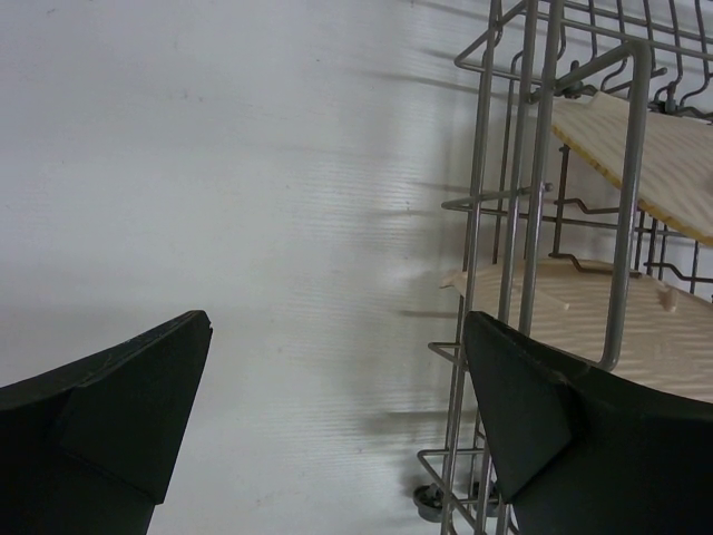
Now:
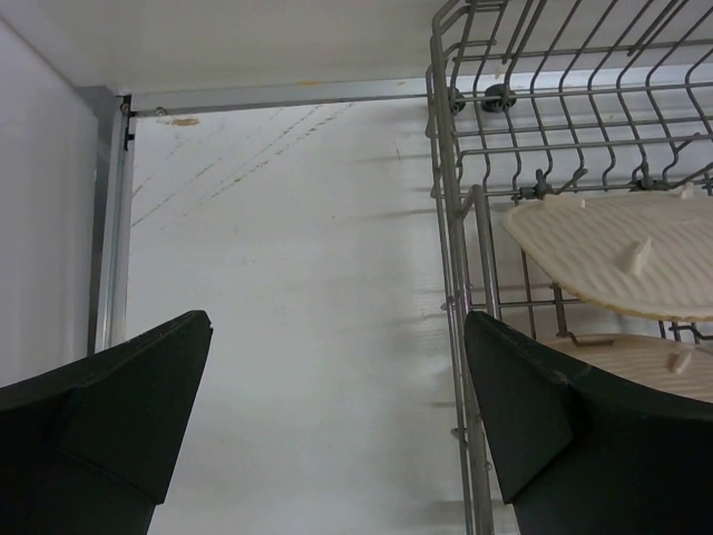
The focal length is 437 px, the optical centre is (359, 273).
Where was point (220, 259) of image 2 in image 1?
[148, 82]
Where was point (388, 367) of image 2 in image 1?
[359, 264]
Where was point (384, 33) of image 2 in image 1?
out of view
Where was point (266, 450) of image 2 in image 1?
hidden
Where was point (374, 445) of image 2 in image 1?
[331, 351]
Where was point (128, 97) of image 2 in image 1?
out of view
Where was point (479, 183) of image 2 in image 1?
[497, 63]
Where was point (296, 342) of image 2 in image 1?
[250, 219]
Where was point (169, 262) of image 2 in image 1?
[63, 69]
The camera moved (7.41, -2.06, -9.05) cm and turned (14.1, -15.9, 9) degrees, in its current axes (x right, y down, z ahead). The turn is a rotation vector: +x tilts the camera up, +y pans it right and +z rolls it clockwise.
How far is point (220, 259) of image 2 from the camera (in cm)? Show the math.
Match in image 1: (148, 82)
Lens distortion: small
Without the rotation = (148, 82) rotated by (-14.1, 15.9, -9) degrees = (276, 232)
Shift in x = 276 − 220 = 56 px
Pixels from centre = 276 − 359 = -83 px
Depth = (focal length × move right − pixels from centre × move ahead) ÷ shift = (437 × 7.41 − (-83) × (-9.05)) ÷ 56 = (3238.17 − 751.15) ÷ 56 = 2487.02 ÷ 56 = 44.4 cm
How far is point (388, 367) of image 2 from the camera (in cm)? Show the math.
Match in image 1: (359, 264)
Lens distortion: small
Without the rotation = (359, 264) rotated by (-14.1, 15.9, -9) degrees = (493, 365)
Shift in x = 493 − 388 = 105 px
Pixels from centre = 493 − 359 = 134 px
Depth = (focal length × move right − pixels from centre × move ahead) ÷ shift = (437 × 7.41 − 134 × (-9.05)) ÷ 105 = (3238.17 − (-1212.7)) ÷ 105 = 4450.87 ÷ 105 = 42.4 cm
